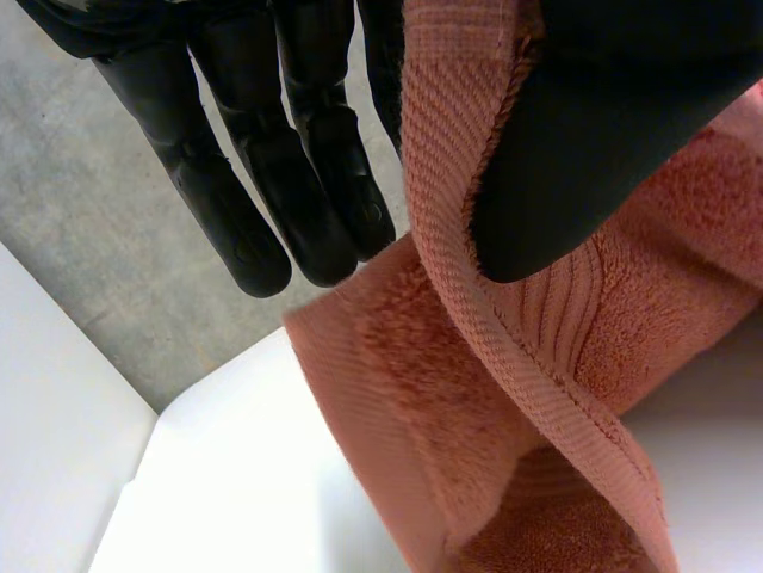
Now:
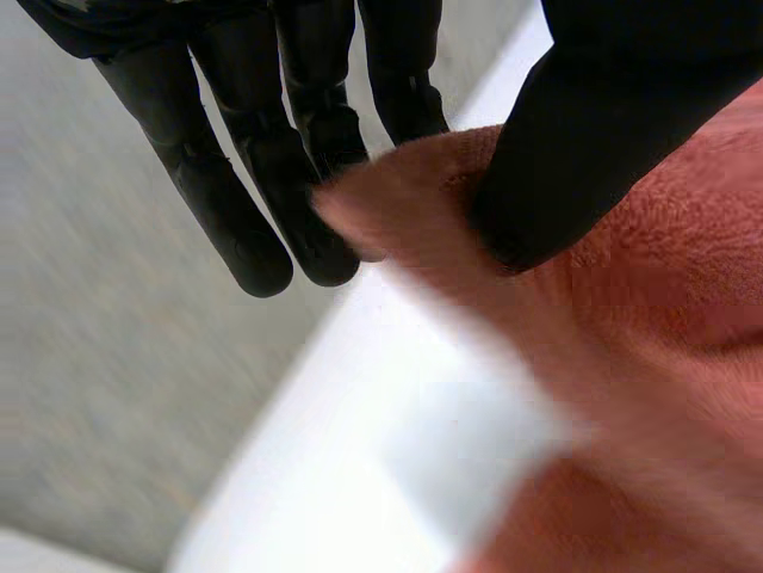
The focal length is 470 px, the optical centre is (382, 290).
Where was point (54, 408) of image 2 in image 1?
[131, 226]
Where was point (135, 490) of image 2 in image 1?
[166, 326]
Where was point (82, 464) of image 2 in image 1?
[134, 284]
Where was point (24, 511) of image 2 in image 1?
[77, 300]
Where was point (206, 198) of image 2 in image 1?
on the gripper
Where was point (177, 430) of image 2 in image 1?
[220, 292]
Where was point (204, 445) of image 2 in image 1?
[236, 316]
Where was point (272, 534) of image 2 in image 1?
[264, 404]
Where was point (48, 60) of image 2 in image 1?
out of view
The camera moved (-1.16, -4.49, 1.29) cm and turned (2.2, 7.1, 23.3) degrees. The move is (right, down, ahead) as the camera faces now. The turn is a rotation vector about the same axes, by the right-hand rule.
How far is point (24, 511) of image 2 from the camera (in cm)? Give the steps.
Match in image 1: (77, 300)
Lens distortion: small
With the camera's turn undone = (77, 300) rotated by (-2.2, -7.1, -23.3) degrees = (22, 464)
Parallax in y = 464 - 511 = -47 px
Pixels from centre = 464 - 290 = 174 px
Depth = (focal length * move down - pixels from centre * move ahead) / parallax = (470 * (-4.49) - 174 * 1.29) / (-47) = (-2110.3 - 224.46) / (-47) = -2334.76 / (-47) = 49.7 cm
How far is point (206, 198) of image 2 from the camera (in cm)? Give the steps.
Match in image 1: it moves with the camera, so can't triangulate
Depth by eye: about 11.7 cm
